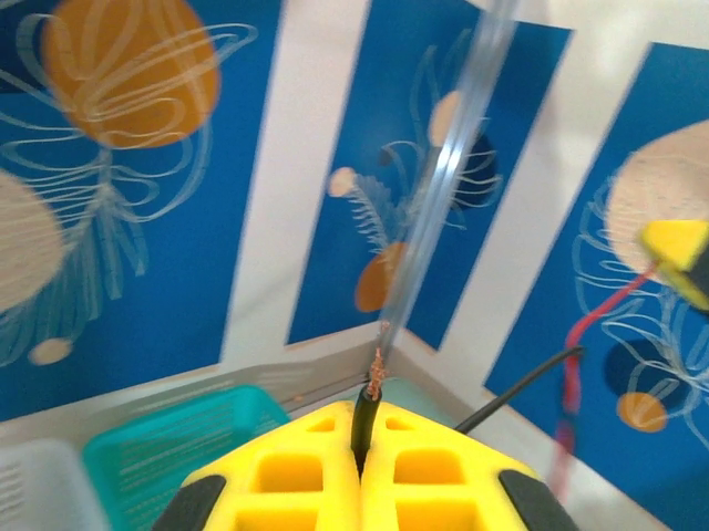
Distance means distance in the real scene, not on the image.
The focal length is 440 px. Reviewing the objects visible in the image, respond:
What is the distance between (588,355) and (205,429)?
24.05 inches

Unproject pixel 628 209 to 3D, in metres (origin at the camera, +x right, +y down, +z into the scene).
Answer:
(0.403, -0.081, 0.637)

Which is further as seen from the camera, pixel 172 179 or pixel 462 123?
pixel 462 123

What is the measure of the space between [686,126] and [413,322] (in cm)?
57.1

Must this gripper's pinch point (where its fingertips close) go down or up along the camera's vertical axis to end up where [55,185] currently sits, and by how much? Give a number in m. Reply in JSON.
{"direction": "up", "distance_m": 0.114}

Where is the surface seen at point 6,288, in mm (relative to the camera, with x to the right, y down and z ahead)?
(-356, 24, 440)

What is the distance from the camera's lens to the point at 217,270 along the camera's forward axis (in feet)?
1.988

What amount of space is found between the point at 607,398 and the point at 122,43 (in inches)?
31.24

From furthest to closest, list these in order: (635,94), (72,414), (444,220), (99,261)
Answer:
(444,220), (635,94), (72,414), (99,261)

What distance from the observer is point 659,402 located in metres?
0.628

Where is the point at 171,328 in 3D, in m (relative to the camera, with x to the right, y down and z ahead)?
(-0.254, 0.087, 0.599)

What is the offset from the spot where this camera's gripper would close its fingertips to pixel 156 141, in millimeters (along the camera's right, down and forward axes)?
(-218, -170, 378)

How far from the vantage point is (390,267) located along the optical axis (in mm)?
886

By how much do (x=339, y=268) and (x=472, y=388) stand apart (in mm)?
357

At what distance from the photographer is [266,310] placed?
27.83 inches

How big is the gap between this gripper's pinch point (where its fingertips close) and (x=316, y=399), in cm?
85.4

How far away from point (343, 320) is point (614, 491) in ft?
1.744

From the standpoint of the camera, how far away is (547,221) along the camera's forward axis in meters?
0.720

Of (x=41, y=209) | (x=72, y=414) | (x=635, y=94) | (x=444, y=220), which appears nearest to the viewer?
(x=41, y=209)

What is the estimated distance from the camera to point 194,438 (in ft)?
2.117

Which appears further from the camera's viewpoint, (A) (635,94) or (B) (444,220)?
(B) (444,220)

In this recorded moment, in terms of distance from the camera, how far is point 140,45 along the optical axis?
42.1 cm

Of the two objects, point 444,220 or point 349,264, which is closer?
point 349,264

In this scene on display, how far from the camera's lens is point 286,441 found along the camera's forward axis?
0.074 meters

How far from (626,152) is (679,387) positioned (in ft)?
1.135

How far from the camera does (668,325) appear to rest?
0.613 meters

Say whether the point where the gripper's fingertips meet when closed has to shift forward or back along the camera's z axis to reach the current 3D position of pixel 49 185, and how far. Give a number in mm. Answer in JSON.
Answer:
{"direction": "forward", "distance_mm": 330}
